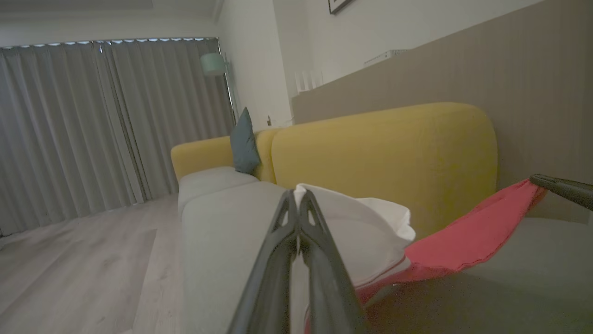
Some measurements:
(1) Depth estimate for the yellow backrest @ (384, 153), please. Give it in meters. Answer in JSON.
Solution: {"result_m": 0.66}
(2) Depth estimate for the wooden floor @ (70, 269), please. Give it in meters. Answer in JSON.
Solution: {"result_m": 1.43}
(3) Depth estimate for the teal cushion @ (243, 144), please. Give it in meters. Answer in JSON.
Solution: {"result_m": 1.73}
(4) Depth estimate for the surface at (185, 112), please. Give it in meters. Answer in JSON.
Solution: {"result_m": 3.19}
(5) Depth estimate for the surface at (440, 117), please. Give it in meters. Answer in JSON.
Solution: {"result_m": 0.56}
